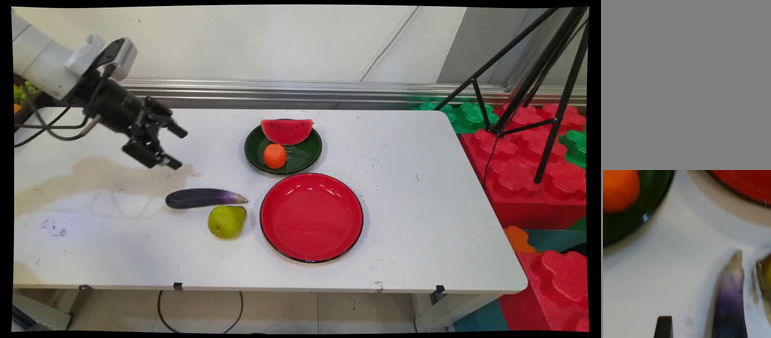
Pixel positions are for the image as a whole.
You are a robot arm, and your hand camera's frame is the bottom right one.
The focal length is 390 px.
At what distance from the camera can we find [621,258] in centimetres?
40.9

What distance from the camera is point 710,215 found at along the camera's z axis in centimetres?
42.3

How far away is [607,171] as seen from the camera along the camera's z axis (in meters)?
0.387

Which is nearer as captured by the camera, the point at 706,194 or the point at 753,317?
the point at 753,317

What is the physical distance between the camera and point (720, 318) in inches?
14.04

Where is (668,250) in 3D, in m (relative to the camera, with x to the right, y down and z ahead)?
(-0.019, -0.003, 0.411)

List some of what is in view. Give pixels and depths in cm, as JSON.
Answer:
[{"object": "eggplant", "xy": [730, 329], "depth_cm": 35.0}]

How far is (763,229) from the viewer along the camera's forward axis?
416 mm

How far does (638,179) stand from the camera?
41.7cm

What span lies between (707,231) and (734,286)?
0.078 metres

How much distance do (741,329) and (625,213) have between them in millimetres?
176

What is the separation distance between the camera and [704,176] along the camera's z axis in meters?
0.438

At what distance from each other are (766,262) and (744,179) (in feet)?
0.322

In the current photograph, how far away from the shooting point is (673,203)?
428 millimetres

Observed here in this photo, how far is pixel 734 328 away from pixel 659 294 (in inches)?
3.48

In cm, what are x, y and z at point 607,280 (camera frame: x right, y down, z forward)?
(-8.2, 2.8, 40.1)
